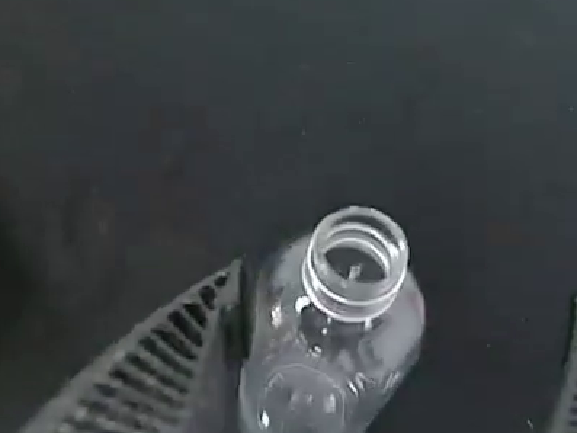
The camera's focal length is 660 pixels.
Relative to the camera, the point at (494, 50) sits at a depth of 285 mm.
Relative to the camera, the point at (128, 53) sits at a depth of 270 mm.
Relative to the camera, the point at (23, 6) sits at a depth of 276 mm.
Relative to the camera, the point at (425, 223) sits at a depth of 249 mm.
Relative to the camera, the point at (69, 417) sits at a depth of 92 mm.
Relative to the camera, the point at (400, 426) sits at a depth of 219 mm.
